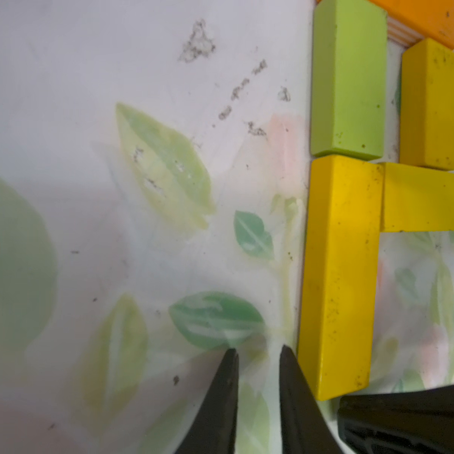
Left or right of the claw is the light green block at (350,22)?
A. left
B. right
B. right
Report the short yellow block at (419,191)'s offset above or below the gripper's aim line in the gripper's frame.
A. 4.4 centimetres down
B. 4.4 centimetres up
B. 4.4 centimetres up
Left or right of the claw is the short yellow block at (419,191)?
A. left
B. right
B. right
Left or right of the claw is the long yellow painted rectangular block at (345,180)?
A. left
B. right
B. right
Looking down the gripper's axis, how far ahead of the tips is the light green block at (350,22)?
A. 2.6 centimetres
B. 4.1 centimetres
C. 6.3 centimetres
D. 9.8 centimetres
C. 6.3 centimetres
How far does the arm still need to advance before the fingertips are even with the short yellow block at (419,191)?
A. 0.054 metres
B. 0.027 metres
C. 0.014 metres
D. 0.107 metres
A. 0.054 metres
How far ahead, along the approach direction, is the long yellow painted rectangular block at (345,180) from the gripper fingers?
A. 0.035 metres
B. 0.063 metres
A. 0.035 metres
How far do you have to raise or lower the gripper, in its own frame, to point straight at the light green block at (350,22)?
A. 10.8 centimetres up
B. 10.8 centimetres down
A. 10.8 centimetres up
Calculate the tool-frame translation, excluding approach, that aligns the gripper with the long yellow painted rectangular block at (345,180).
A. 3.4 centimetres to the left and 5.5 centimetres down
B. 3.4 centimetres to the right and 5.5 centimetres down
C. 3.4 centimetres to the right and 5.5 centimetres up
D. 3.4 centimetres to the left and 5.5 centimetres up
C. 3.4 centimetres to the right and 5.5 centimetres up
